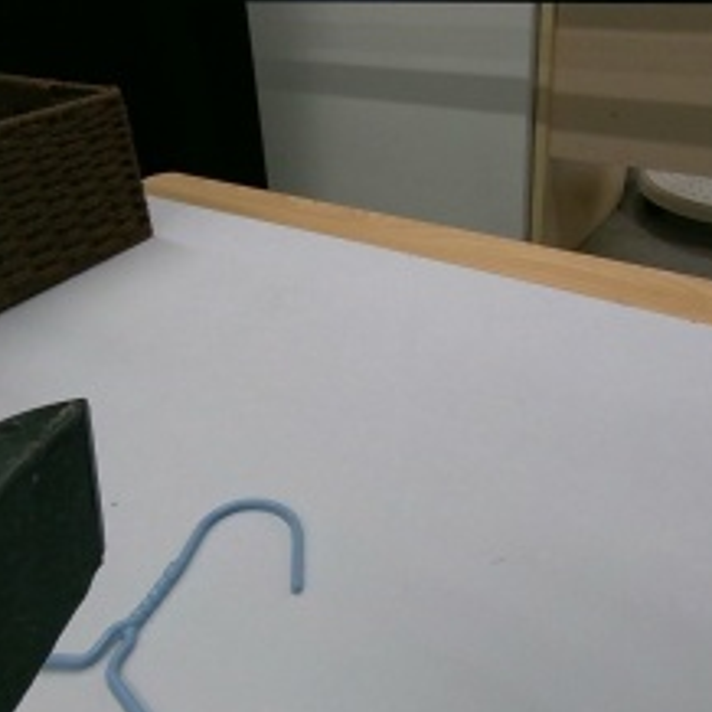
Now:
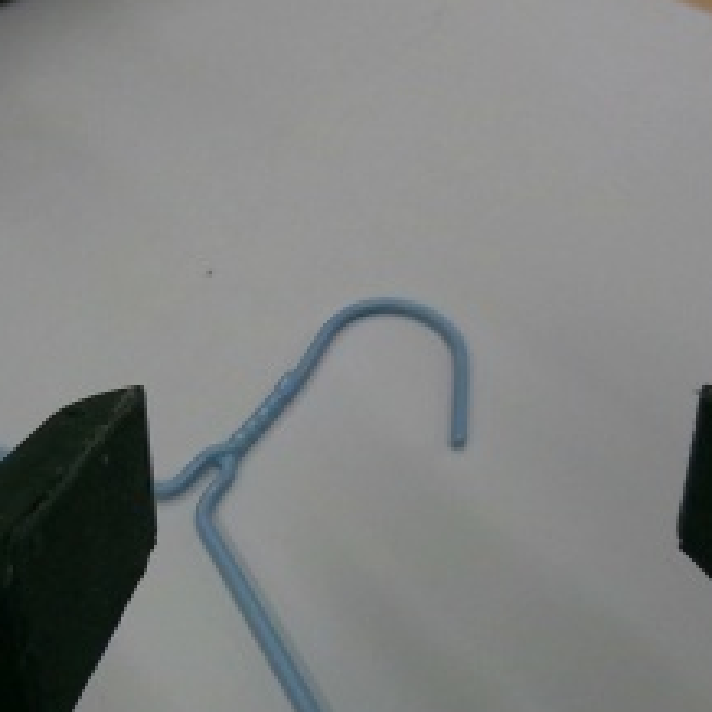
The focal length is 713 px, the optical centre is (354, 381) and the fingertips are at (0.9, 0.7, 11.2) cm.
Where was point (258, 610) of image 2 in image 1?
out of view
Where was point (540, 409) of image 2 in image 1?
[356, 556]
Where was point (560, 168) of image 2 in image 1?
[362, 387]
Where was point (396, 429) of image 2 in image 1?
[254, 590]
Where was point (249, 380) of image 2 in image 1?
[144, 574]
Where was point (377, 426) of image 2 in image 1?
[239, 589]
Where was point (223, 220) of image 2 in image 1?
[122, 464]
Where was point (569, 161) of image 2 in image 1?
[369, 382]
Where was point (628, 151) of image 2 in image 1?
[411, 368]
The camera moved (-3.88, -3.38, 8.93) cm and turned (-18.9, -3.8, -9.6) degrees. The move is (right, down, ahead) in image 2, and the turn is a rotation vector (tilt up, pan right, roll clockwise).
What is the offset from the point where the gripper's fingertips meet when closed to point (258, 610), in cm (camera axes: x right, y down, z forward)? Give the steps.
Match in image 1: out of view, so can't triangulate
Depth ≈ 17.8 cm
Right of the camera = (x - centre x) · depth / focal length = (258 - 354) · 17.8 / 713 = -2.4 cm
Down from the camera = (y - centre y) · depth / focal length = (610 - 381) · 17.8 / 713 = 5.7 cm
Offset = (right, down, depth) - fingertips = (-2.4, 5.7, 17.8) - (0.9, 0.7, 11.2) = (-3.3, 5.0, 6.6) cm
Between the fingers? no
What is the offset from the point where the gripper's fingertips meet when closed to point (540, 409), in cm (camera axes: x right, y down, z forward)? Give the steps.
Match in image 1: (356, 556)
Lens distortion: small
With the camera's turn undone = (356, 556) rotated by (18.9, 3.8, 9.6) degrees = (394, 320)
Parallax in x = 394 - 540 = -146 px
Pixels from centre = 394 - 354 = 40 px
Depth = (focal length · move right - pixels from centre · move ahead) / parallax = (713 · (-3.88) - 40 · 8.93) / (-146) = (-2766.44 - 357.2) / (-146) = -3123.64 / (-146) = 21.4 cm
Right of the camera = (x - centre x) · depth / focal length = (540 - 354) · 21.4 / 713 = 5.6 cm
Down from the camera = (y - centre y) · depth / focal length = (409 - 381) · 21.4 / 713 = 0.8 cm
Offset = (right, down, depth) - fingertips = (5.6, 0.8, 21.4) - (0.9, 0.7, 11.2) = (4.7, 0.1, 10.2) cm
Between the fingers? no
